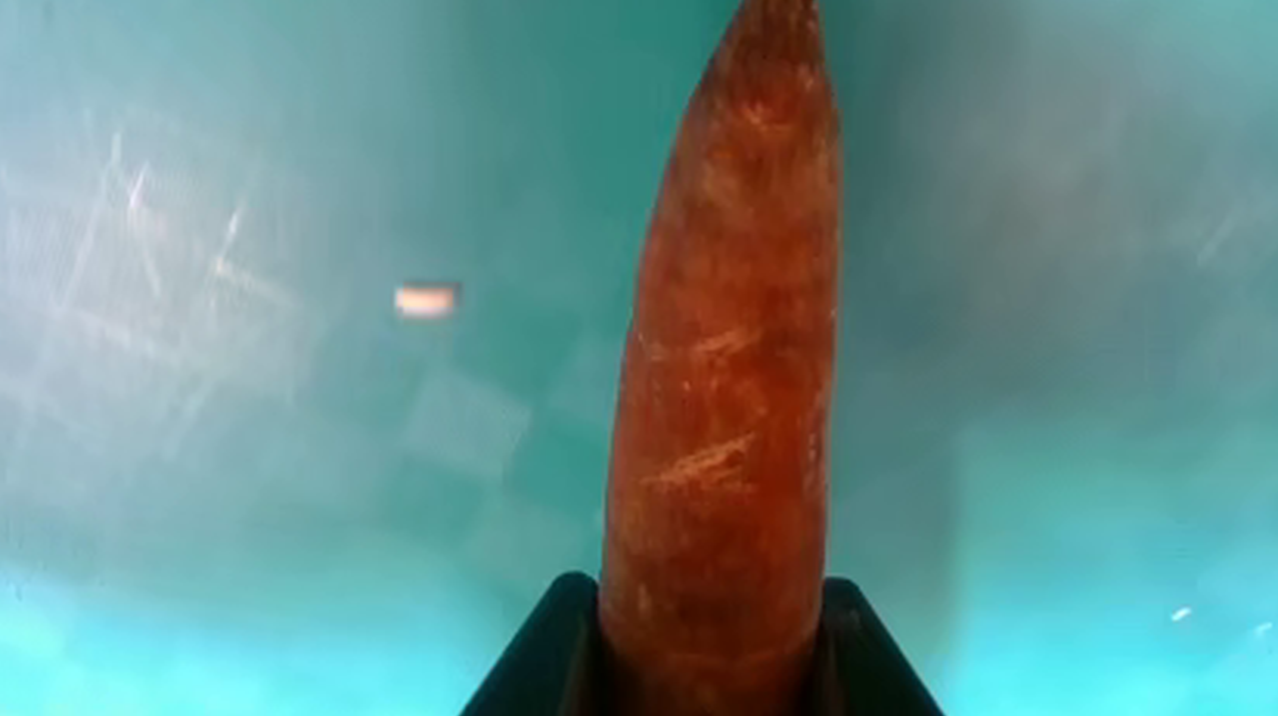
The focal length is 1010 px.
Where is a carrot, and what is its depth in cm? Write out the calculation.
Pixel: (711, 581)
Endpoints: (622, 373), (829, 389)
Apparent size = sqrt((829 - 622)**2 + (389 - 373)**2) = 208 px
True size ~ 1.7 cm
Distance from the camera = focal length * true size / apparent size = 1010 * 1.7 / 208 = 8.3 cm
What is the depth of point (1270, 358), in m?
0.121
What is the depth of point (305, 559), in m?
0.123
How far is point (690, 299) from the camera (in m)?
0.078
